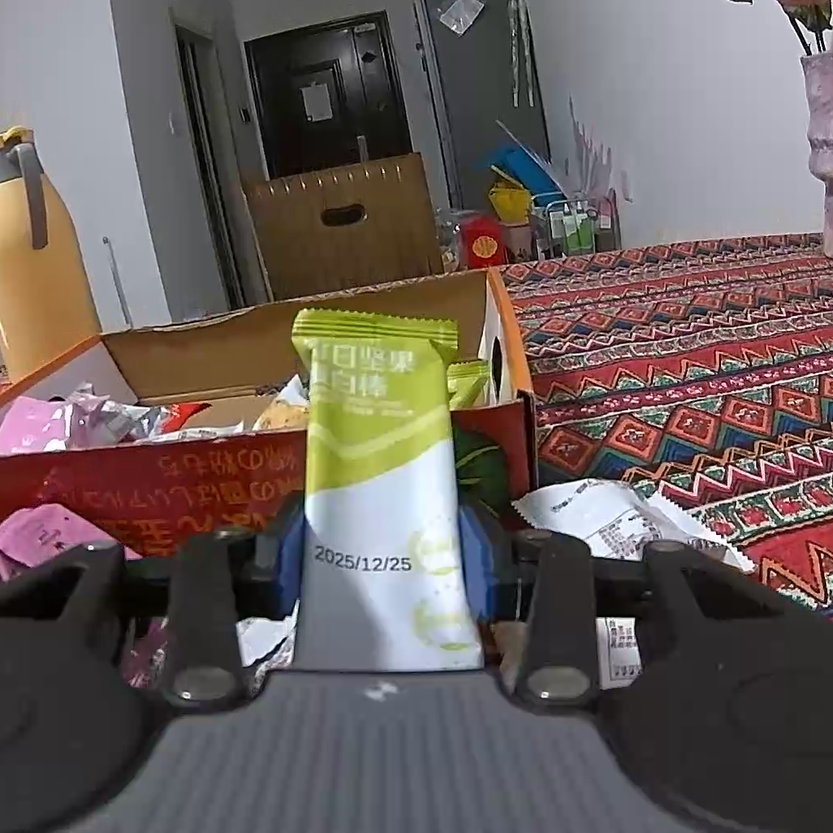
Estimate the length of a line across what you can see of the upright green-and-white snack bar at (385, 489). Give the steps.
Physical span ≈ 3.5 cm
Opposite edges: (305, 490), (456, 489)
Span in pixels = √((456 − 305)² + (490 − 489)²) = 151 px
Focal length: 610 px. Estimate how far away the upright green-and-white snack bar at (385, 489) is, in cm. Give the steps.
Distance = focal length × physical span ÷ span in pixels = 610 × 3.5 ÷ 151 = 14.1 cm
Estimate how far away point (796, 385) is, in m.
0.313
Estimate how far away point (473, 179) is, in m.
3.004
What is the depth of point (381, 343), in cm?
18.1
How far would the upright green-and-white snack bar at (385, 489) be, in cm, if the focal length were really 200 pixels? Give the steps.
Distance = focal length × physical span ÷ span in pixels = 200 × 3.5 ÷ 151 = 4.6 cm
